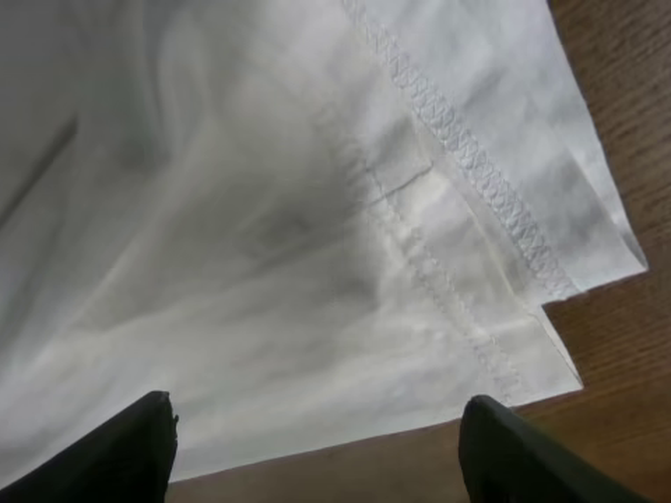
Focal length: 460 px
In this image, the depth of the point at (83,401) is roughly twenty centimetres.
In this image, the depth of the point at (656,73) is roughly nine centimetres.
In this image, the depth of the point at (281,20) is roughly ten centimetres.
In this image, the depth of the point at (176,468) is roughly twenty-one centimetres.
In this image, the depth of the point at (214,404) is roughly eighteen centimetres.
